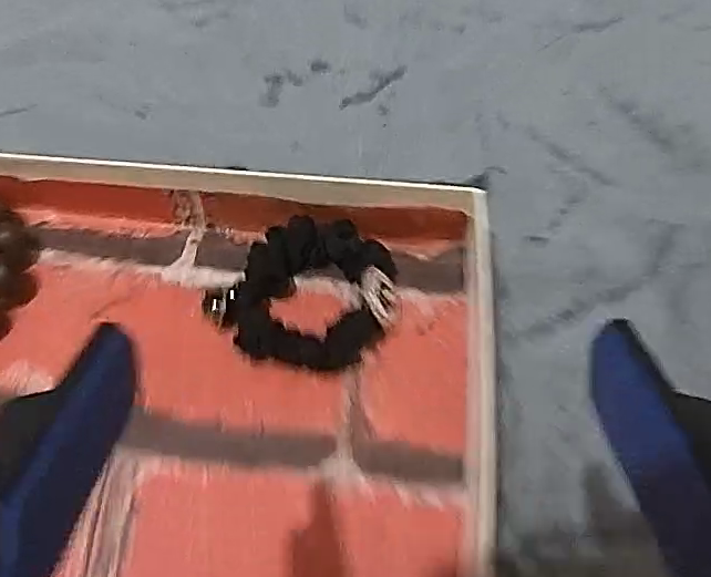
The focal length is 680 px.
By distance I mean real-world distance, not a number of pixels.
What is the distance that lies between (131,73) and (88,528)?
0.244 meters

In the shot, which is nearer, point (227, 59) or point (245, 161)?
point (245, 161)

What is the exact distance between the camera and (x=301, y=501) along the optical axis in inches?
9.04

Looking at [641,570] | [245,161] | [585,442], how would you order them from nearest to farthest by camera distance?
[641,570] → [585,442] → [245,161]

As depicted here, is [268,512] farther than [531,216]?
No

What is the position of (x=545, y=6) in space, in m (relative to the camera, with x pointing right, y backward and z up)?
(0.117, -0.378, 0.168)

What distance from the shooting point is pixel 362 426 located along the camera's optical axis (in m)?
0.245

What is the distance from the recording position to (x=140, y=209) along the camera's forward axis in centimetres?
29.1

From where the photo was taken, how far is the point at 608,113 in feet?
1.077

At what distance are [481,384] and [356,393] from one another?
52 millimetres

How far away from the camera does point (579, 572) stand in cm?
21.3

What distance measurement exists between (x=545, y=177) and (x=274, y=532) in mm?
196

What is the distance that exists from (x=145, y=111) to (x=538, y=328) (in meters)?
0.221

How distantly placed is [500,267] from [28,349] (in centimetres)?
19.9

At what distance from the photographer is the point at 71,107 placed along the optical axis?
0.339 m

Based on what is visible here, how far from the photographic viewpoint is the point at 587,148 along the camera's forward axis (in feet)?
1.036

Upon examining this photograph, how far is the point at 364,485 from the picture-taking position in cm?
23.3

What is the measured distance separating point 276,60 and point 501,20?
134 mm

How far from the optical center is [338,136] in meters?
0.322

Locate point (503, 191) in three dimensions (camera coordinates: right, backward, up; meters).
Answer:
(0.067, -0.305, 0.043)

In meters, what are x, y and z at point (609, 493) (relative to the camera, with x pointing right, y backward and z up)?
(0.089, -0.227, -0.077)

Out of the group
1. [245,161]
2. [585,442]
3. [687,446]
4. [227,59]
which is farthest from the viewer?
[227,59]

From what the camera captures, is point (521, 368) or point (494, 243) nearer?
point (521, 368)
